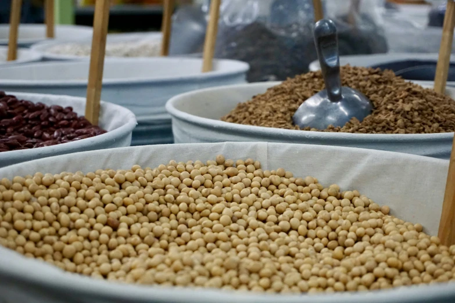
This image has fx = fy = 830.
The distance from the camera to the bulk food bin located at (x=111, y=47) is 182.0 cm.
In camera coordinates, the scoop handle has a depth of 108.6 cm.
Judging by eye, the point at (x=440, y=184) is 94.3 cm from the camera.
The distance between the lens and the metal scoop is 111.6 cm.
The photo places the point at (x=377, y=47) at a depth of 170.1 cm.
In this image, the depth of the point at (x=82, y=157) is roughly 96.9 cm.
